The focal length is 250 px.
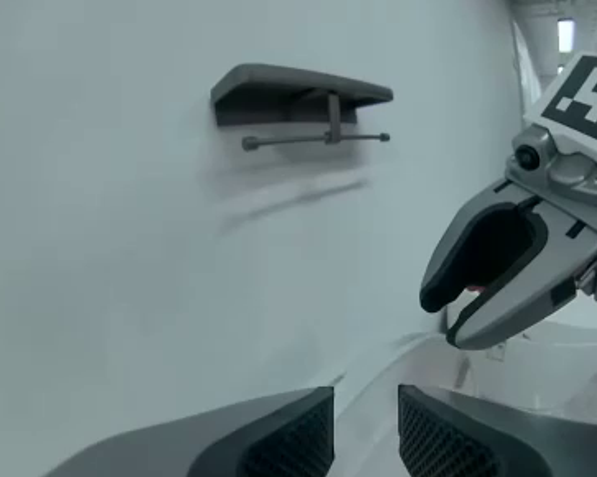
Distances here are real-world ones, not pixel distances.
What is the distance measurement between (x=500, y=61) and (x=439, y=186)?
158.3 centimetres

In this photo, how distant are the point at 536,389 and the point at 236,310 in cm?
102.5

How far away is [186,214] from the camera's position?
13.08 inches

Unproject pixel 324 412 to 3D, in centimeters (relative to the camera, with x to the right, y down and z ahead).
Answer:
(0.7, 6.9, 8.6)

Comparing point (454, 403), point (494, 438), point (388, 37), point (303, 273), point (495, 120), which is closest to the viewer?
point (494, 438)

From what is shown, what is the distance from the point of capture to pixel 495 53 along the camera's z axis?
1145 millimetres

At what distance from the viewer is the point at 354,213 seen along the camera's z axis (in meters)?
0.503

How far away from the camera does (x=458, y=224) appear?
15.8 centimetres

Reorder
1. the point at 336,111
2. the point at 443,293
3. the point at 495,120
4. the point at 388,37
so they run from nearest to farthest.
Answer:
the point at 443,293 < the point at 336,111 < the point at 388,37 < the point at 495,120

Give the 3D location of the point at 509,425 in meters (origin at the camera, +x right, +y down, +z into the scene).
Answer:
(0.058, 0.056, 0.044)

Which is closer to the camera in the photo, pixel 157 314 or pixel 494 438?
pixel 494 438

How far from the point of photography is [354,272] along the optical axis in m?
0.515

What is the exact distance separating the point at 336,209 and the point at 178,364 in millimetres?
365

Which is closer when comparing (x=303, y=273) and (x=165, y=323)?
(x=165, y=323)

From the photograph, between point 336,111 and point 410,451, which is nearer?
point 410,451

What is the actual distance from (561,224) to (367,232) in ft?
1.464

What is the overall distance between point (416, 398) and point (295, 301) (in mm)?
365

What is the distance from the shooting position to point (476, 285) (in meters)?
0.157

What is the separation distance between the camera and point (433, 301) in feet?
0.491

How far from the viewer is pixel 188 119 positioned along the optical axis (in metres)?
0.322

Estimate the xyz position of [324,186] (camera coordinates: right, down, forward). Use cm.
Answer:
(4.6, -9.5, 45.6)

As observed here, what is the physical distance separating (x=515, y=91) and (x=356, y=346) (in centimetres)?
266.5

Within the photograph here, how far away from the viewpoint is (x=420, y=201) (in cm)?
65.1
